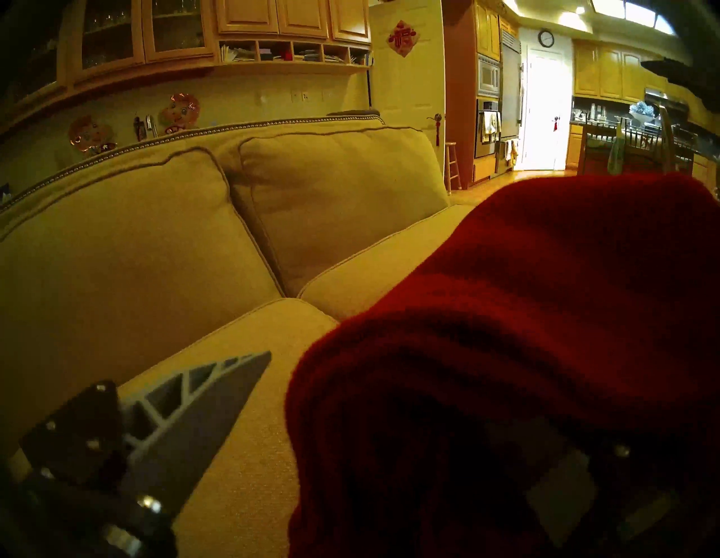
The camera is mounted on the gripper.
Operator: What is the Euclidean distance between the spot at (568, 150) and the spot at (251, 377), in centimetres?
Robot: 597.7
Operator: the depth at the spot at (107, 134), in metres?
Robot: 1.266
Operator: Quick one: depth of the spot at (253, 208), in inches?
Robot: 19.1
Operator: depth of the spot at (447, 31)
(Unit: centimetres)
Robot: 261.5
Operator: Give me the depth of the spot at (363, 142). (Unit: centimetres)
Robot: 62.4
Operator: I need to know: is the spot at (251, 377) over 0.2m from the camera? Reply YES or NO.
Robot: NO
